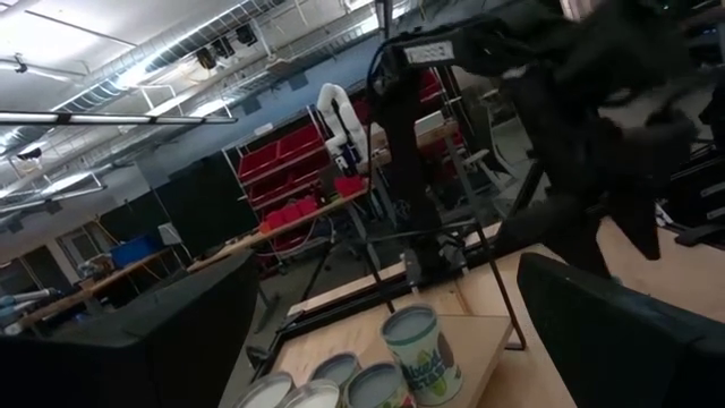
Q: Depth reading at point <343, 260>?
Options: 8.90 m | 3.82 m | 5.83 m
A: 3.82 m
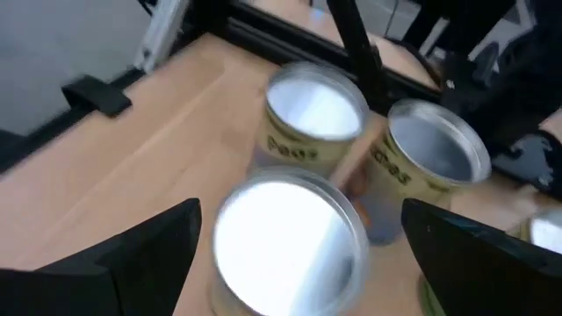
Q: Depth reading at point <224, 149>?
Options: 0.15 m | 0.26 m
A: 0.26 m
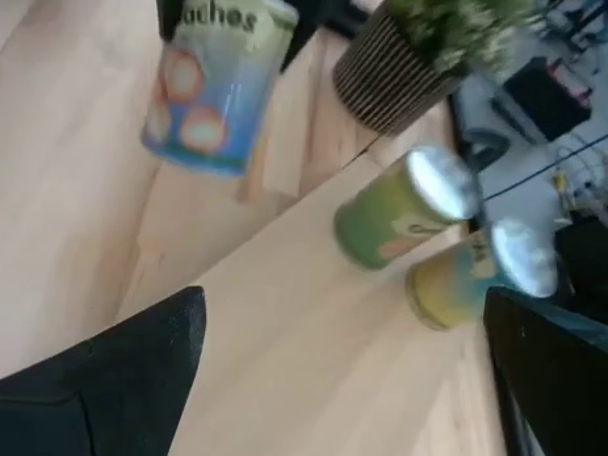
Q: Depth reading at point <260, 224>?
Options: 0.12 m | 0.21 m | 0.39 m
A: 0.39 m
